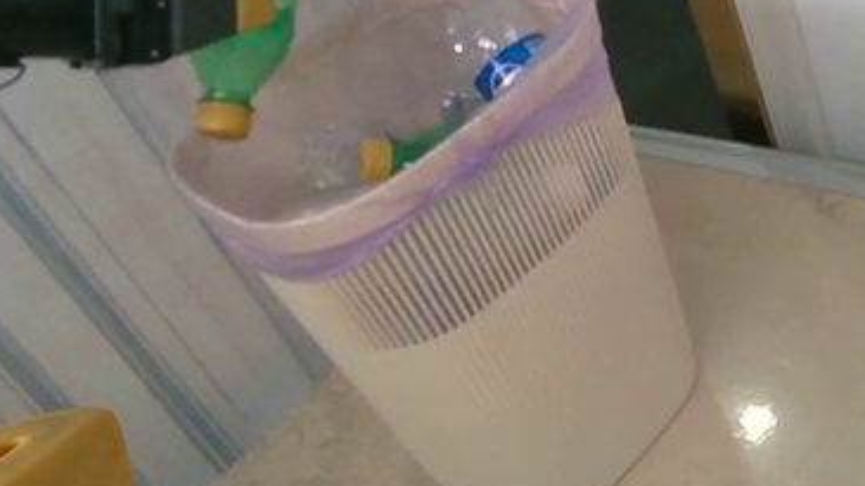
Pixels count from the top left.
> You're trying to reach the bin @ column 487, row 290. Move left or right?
The bin @ column 487, row 290? left.
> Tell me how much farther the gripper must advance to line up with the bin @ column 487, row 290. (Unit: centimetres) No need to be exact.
35 centimetres ahead.
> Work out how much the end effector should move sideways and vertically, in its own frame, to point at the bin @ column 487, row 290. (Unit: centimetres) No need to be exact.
It's 4 centimetres left and 24 centimetres down in the gripper's frame.
